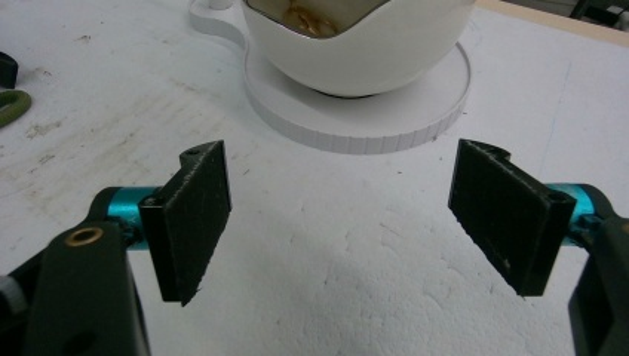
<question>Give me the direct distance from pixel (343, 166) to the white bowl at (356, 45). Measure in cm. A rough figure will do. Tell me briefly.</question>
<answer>Straight-line distance, pixel (343, 166) to the white bowl at (356, 45): 7 cm.</answer>
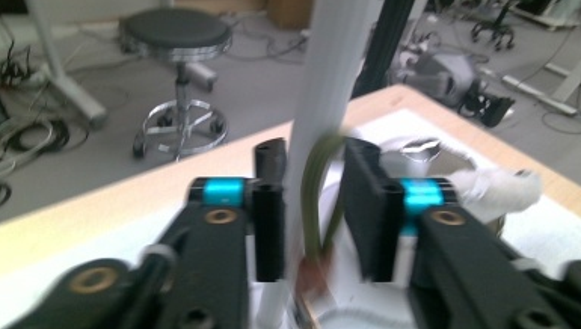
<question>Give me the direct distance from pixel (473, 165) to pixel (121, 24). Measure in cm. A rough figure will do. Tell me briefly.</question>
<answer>Straight-line distance, pixel (473, 165) to pixel (121, 24): 99 cm.</answer>
